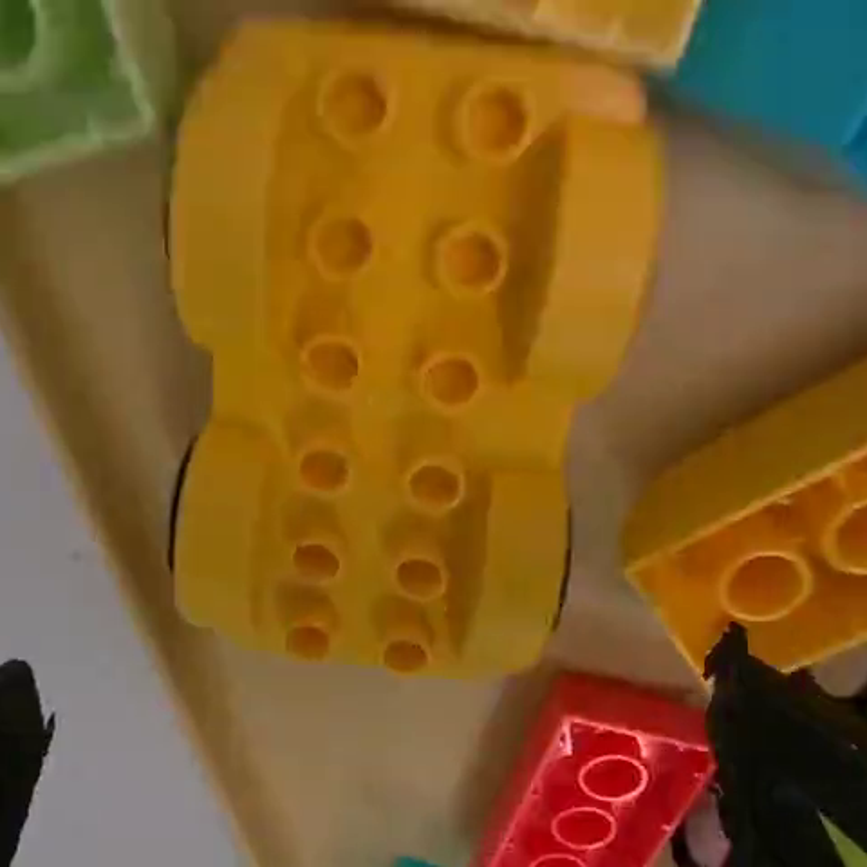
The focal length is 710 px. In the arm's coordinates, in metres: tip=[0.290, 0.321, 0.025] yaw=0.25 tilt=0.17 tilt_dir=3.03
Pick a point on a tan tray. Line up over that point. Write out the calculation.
Tan tray: at (340, 766)
Going straight down, the gripper lands at: (396, 607)
Gap right in the picture: about -0.017 m
Gap up in the picture: about -0.069 m
Picture right, in the arm's axes = (cos(yaw), sin(yaw)) = (cos(0.25), sin(0.25)) = (0.969, 0.247)
Picture up, in the arm's axes = (-sin(yaw), cos(yaw)) = (-0.247, 0.969)
Move = gap right * picture right + gap up * picture up = -0.017 * (0.969, 0.247) + (-0.069) * (-0.247, 0.969) = (0.001, -0.071) m
Target = tip + move = (0.290, 0.321) + (0.001, -0.071) = (0.291, 0.250) m
Length of the move = sqrt(0.001^2 + (-0.071)^2) = 0.071 m
Lined up before the move (within 0.02 m)? 0.071 >= 0.02, so no
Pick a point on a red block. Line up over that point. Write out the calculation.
Red block: at (616, 763)
Going straight down, the gripper lands at: (396, 607)
Gap right in the picture: about 0.042 m
Gap up in the picture: about -0.044 m
Picture right, in the arm's axes = (cos(yaw), sin(yaw)) = (cos(0.25), sin(0.25)) = (0.969, 0.247)
Picture up, in the arm's axes = (-sin(yaw), cos(yaw)) = (-0.247, 0.969)
Move = gap right * picture right + gap up * picture up = 0.042 * (0.969, 0.247) + (-0.044) * (-0.247, 0.969) = (0.052, -0.032) m
Target = tip + move = (0.290, 0.321) + (0.052, -0.032) = (0.342, 0.289) m
Length of the move = sqrt(0.052^2 + (-0.032)^2) = 0.061 m
Lined up before the move (within 0.02 m)? 0.061 >= 0.02, so no
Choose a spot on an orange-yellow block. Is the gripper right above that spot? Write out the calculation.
Orange-yellow block: at (416, 217)
Going straight down, the gripper lands at: (396, 607)
Gap right in the picture: about 0.003 m
Gap up in the picture: about 0.060 m
Picture right, in the arm's axes = (cos(yaw), sin(yaw)) = (cos(0.25), sin(0.25)) = (0.969, 0.247)
Picture up, in the arm's axes = (-sin(yaw), cos(yaw)) = (-0.247, 0.969)
Move = gap right * picture right + gap up * picture up = 0.003 * (0.969, 0.247) + 0.060 * (-0.247, 0.969) = (-0.012, 0.059) m
Target = tip + move = (0.290, 0.321) + (-0.012, 0.059) = (0.278, 0.380) m
Length of the move = sqrt((-0.012)^2 + 0.059^2) = 0.060 m
Lined up (within 0.02 m)? 0.060 >= 0.02, so no
